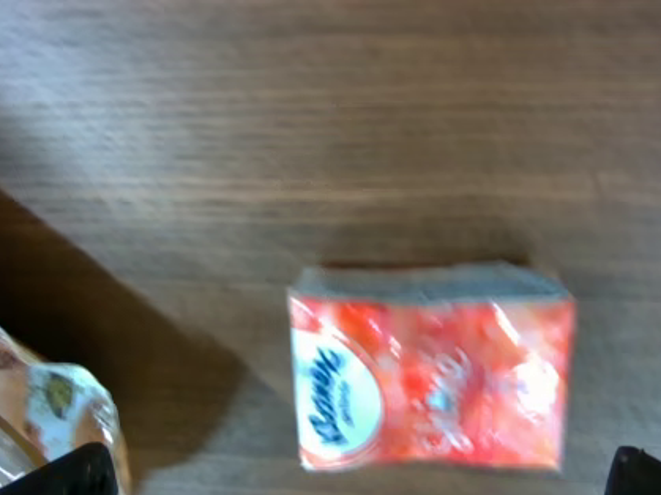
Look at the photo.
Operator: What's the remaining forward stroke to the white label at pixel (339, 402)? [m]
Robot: 0.037 m
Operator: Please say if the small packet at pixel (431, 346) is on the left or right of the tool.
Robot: right
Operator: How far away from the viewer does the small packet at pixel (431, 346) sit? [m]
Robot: 0.127 m
